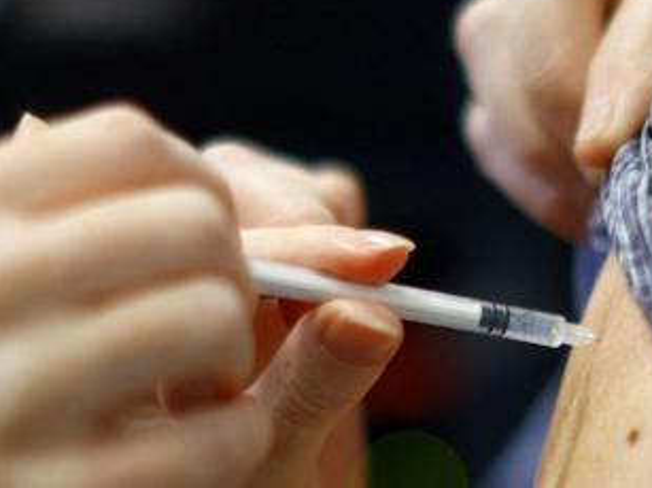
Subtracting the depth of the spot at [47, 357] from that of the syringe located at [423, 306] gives 6.6 centimetres.
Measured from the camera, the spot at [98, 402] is 33.2 centimetres away.
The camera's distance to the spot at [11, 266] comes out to 32.6 centimetres.
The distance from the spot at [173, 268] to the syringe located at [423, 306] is 6.6 centimetres.
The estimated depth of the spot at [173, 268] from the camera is 34.1 centimetres.
